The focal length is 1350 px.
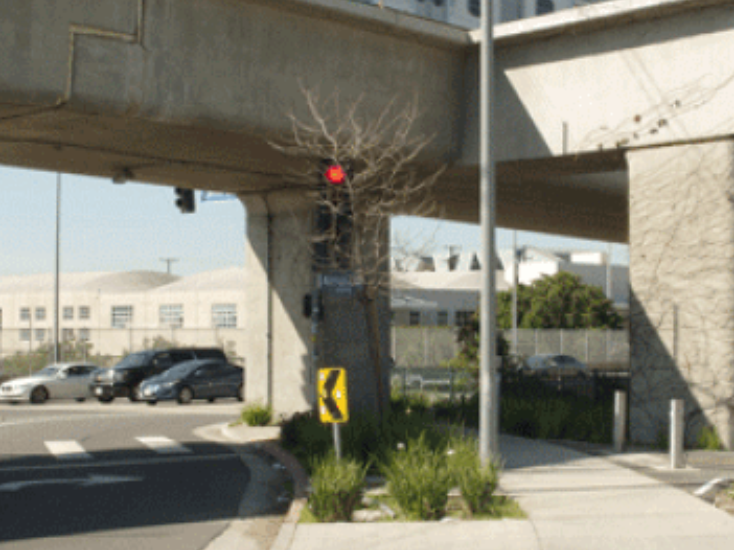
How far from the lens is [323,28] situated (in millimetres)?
21041

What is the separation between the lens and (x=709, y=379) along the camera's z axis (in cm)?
2041

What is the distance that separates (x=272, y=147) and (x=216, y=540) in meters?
9.95

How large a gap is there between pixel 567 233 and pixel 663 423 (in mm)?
19773

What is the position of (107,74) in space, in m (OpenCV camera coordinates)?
(-3.38, -2.61, 17.64)

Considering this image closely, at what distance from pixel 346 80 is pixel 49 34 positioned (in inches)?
228

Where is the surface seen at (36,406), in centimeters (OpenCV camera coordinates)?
(-1065, 425, 4335)

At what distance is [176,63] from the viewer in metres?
18.6

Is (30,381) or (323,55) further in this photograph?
(30,381)

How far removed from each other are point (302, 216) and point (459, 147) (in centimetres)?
452

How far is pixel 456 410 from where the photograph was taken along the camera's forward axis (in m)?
26.5

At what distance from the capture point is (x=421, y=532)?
12260mm

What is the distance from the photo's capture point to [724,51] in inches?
804

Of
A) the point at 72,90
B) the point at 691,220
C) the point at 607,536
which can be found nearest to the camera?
the point at 607,536

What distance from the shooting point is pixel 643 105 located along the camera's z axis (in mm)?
21259

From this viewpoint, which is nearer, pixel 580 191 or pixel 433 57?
pixel 433 57

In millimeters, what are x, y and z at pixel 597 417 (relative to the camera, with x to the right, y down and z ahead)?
(3994, 2470, 23466)

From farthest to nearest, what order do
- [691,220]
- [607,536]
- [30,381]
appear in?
1. [30,381]
2. [691,220]
3. [607,536]

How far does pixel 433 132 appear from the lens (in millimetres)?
23109

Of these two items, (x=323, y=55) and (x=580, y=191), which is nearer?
(x=323, y=55)

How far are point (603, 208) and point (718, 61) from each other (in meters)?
12.3

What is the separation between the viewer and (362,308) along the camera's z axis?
26.4 m

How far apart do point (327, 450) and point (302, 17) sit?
22.4 ft
